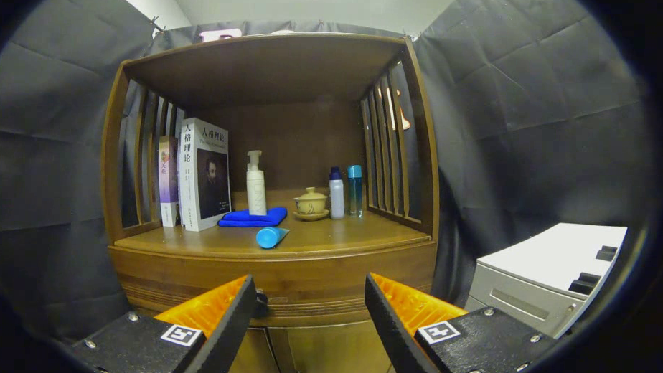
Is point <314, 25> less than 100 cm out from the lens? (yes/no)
No.
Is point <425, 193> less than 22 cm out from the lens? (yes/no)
No.
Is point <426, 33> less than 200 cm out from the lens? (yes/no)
Yes.
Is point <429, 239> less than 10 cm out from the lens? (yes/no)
No.
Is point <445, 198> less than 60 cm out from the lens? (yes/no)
No.
